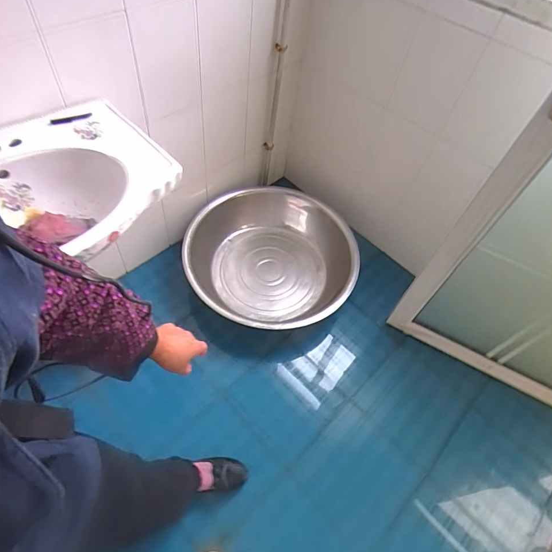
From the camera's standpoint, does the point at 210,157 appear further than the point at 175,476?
Yes

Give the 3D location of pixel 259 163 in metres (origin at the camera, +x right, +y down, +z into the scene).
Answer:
(-0.066, -0.441, 1.443)

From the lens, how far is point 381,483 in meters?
1.142

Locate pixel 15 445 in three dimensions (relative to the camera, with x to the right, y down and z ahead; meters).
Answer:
(-0.122, 0.079, 0.180)

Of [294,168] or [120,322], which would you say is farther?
[294,168]

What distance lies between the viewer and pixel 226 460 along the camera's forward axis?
1.109 m

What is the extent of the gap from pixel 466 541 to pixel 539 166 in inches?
39.74

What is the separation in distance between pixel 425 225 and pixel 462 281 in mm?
473

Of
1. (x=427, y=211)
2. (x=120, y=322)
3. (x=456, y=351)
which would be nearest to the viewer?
(x=120, y=322)

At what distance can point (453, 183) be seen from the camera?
1316 millimetres

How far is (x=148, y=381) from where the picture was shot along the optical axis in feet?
4.032

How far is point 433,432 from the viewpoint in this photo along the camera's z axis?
4.061ft

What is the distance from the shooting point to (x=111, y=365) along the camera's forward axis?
1.527ft

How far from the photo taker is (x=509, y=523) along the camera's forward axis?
1138 millimetres

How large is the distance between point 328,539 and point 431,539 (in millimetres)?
287

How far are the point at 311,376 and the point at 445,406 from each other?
1.476 ft

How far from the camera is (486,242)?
961 mm

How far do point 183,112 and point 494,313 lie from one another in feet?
3.531

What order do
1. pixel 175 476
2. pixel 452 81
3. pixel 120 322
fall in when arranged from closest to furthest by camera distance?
pixel 120 322, pixel 175 476, pixel 452 81

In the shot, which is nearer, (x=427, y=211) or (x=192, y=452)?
(x=192, y=452)

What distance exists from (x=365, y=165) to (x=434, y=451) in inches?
39.67

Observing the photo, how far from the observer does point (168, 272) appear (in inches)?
53.60

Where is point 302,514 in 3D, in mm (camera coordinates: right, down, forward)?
(72, 656, 1084)
